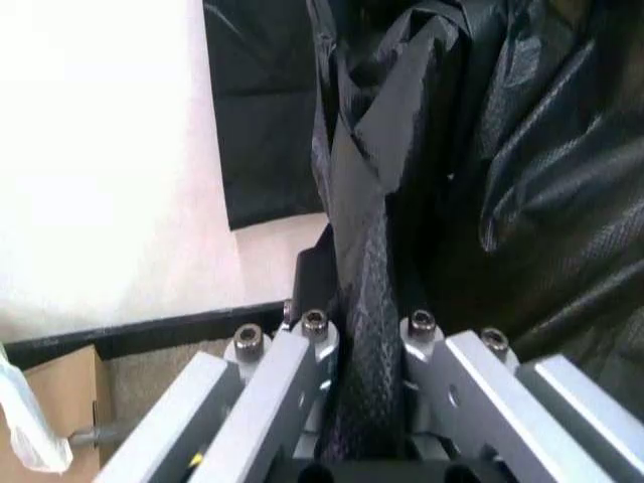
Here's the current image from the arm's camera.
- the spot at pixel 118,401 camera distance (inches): 19
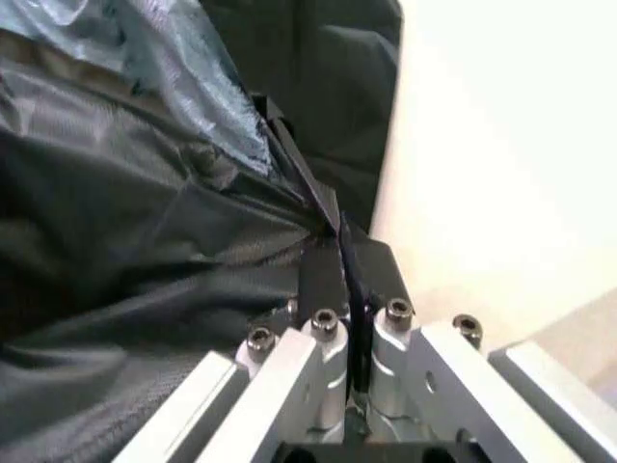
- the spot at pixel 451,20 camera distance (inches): 11
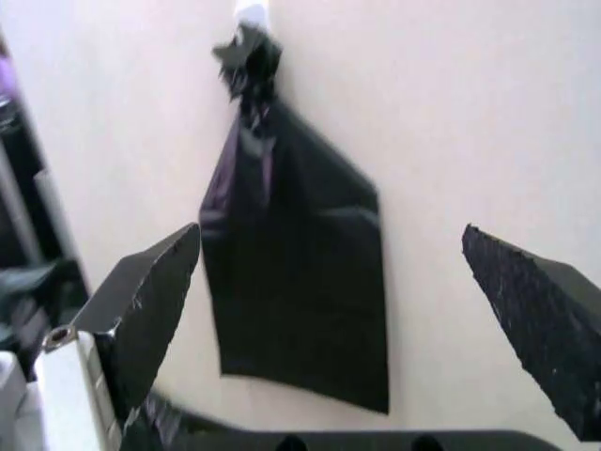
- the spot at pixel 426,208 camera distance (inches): 14
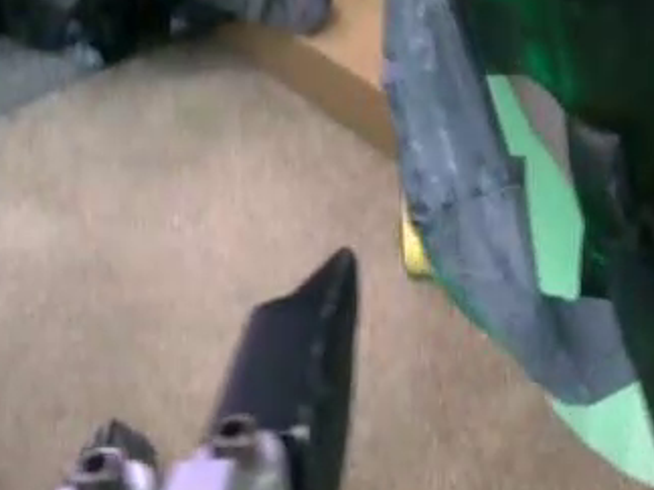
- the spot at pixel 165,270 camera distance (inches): 23
